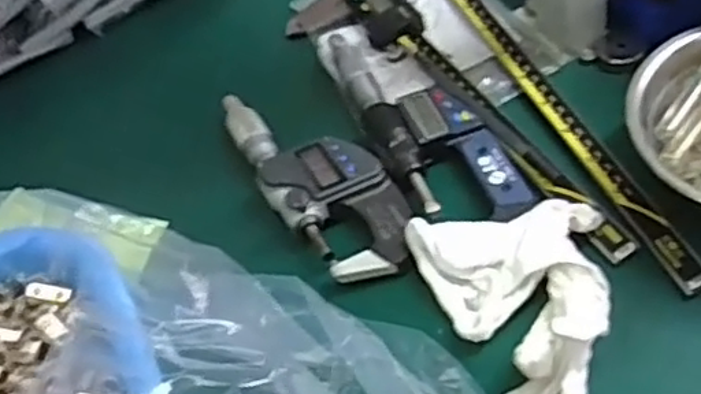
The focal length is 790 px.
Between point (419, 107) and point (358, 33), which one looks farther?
point (358, 33)

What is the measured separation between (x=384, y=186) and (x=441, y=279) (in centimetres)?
6.6

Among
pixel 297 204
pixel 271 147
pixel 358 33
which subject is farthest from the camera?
pixel 358 33

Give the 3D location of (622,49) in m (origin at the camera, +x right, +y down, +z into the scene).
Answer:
(0.160, -0.087, 0.455)

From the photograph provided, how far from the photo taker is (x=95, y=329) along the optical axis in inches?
13.13

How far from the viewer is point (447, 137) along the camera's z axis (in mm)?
426

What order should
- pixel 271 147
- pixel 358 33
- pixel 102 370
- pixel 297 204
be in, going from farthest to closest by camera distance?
pixel 358 33 > pixel 271 147 > pixel 297 204 > pixel 102 370

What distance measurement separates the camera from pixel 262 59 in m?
0.528

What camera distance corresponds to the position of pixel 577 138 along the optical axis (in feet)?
1.364

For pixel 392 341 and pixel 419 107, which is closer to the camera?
pixel 392 341

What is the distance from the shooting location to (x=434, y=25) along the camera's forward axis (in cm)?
51.1

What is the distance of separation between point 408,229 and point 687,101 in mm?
152

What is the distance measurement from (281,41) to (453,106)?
145 millimetres

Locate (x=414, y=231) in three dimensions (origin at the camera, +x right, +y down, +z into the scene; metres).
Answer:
(0.032, 0.017, 0.382)

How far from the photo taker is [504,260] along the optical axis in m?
0.365

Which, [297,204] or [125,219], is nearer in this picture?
[125,219]

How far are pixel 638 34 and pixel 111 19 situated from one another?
0.349 meters

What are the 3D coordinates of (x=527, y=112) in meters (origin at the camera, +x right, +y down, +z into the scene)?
(0.101, -0.048, 0.444)

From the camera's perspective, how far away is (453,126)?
0.429 meters

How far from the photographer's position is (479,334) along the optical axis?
13.64 inches

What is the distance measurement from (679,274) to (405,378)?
0.138 m

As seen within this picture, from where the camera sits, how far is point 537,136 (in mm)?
428

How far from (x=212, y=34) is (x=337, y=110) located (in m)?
0.135
